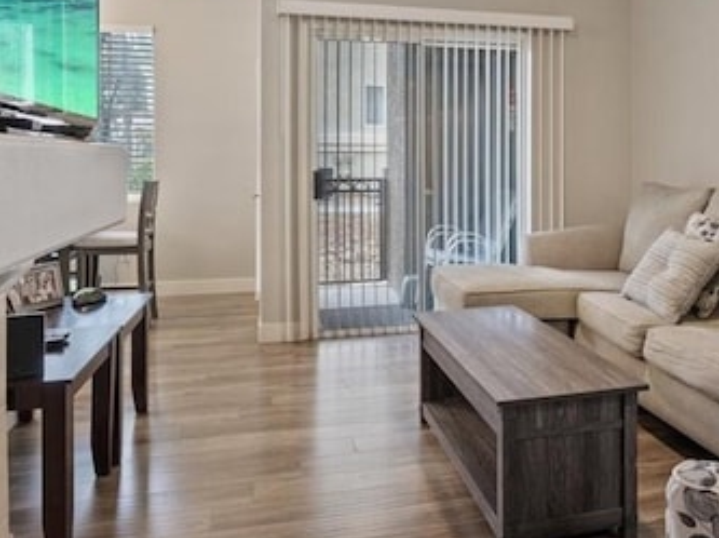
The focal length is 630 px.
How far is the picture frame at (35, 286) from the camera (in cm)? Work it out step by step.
Endpoints: (7, 293), (63, 293)
True span ≈ 21.6 cm
Span in the image = 63 − 7 = 56 px
Distance = focal length × true span ÷ span in the image = 630 × 21.6 ÷ 56 = 243.0 cm
